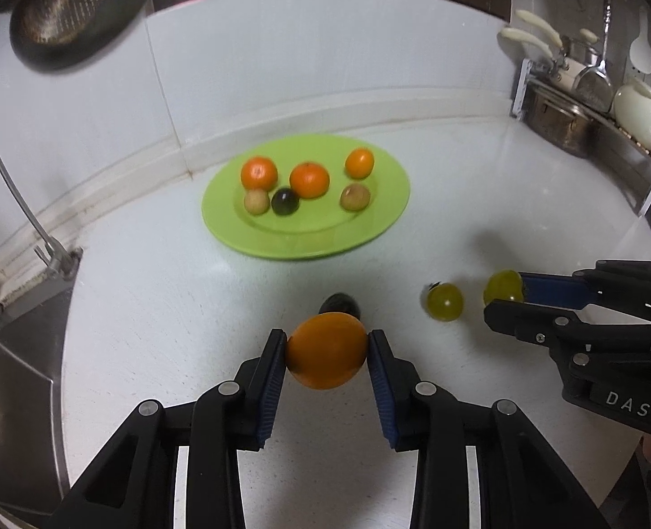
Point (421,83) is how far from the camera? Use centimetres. 38.9 centimetres
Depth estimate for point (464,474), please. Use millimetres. 42 millimetres
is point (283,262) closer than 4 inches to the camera no
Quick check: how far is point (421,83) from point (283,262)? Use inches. 16.1 inches
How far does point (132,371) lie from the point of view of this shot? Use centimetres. 16.9 centimetres
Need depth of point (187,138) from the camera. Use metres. 0.321 metres
